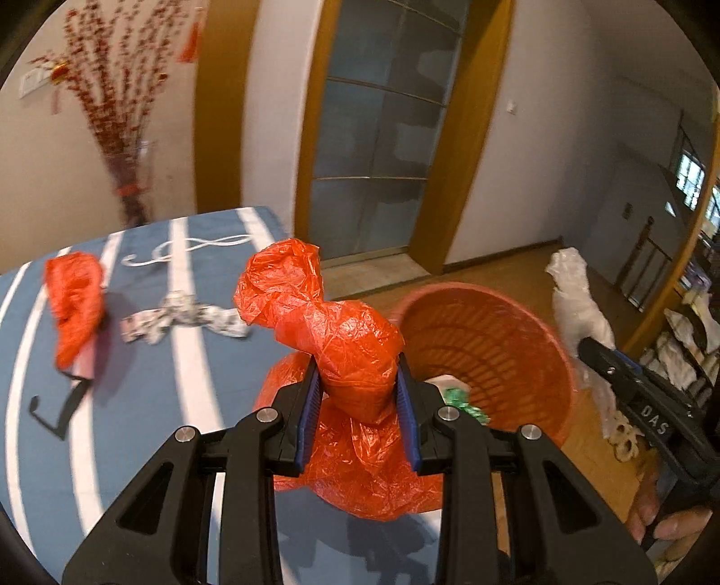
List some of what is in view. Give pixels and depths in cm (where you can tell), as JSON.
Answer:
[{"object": "crumpled orange plastic bag", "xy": [347, 333], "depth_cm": 10.4}, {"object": "orange slatted basket", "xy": [518, 342], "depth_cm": 38.6}, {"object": "blue striped tablecloth", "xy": [149, 396], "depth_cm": 17.3}, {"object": "black strip", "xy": [72, 406]}, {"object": "crumpled printed paper", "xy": [180, 317], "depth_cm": 23.7}]

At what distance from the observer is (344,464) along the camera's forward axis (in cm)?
10.2

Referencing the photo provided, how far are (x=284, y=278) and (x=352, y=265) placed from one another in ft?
5.218

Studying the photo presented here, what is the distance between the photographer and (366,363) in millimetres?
100

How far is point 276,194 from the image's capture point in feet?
2.970

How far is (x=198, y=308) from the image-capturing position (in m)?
0.250

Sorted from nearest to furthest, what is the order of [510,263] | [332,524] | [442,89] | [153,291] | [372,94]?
[332,524] < [153,291] < [372,94] < [442,89] < [510,263]

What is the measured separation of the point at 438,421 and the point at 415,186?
5.613ft

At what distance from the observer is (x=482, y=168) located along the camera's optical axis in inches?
55.21

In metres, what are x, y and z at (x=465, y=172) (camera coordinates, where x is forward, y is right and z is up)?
(1.356, 0.587, 0.663)

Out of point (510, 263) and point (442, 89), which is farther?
point (510, 263)

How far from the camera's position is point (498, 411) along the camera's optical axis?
1.329 feet

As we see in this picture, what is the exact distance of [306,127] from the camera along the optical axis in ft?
2.581

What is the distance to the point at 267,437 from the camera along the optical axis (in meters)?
0.067

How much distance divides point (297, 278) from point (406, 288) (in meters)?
1.551

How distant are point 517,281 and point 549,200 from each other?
1.044 meters

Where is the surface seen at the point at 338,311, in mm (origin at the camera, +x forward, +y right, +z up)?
(110, -8, -8)

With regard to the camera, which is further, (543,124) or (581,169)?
(581,169)
